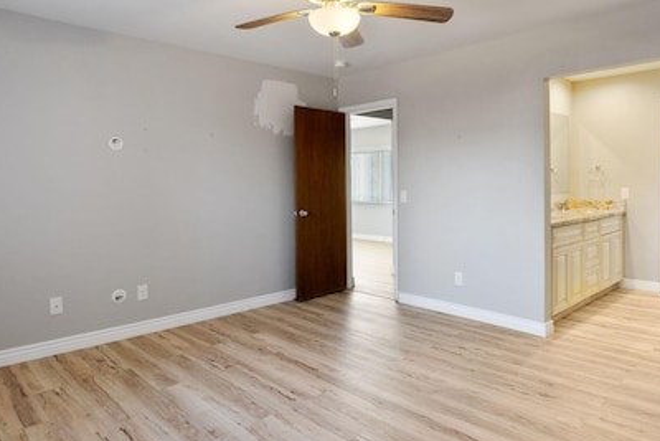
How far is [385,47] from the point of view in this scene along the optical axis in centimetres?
392

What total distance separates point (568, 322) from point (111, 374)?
362 cm

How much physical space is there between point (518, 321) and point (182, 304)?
9.68ft

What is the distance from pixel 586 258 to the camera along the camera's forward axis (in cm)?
422

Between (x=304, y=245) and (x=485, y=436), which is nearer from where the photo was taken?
(x=485, y=436)

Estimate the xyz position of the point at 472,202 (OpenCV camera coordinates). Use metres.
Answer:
(1.30, -0.17, 3.97)

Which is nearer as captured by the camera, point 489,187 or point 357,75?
point 489,187

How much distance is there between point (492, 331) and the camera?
12.3ft

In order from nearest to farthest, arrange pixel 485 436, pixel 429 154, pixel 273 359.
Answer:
pixel 485 436, pixel 273 359, pixel 429 154

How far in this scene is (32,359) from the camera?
3468 millimetres

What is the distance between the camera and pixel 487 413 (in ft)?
8.02

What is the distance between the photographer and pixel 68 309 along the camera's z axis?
3639 mm

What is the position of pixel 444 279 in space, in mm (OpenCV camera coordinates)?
(1119, 559, 4287)

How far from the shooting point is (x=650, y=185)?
4.74 metres

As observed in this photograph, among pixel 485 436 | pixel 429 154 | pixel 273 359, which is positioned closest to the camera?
pixel 485 436

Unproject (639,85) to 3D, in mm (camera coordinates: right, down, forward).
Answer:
(3481, -1522, 4706)

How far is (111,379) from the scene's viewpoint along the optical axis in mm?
3111

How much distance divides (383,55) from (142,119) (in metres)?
2.24

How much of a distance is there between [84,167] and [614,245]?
5234 mm

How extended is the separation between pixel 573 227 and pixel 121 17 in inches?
162

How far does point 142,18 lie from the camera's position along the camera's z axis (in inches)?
132

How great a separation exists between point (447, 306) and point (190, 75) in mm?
3213

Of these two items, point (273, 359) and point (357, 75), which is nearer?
point (273, 359)
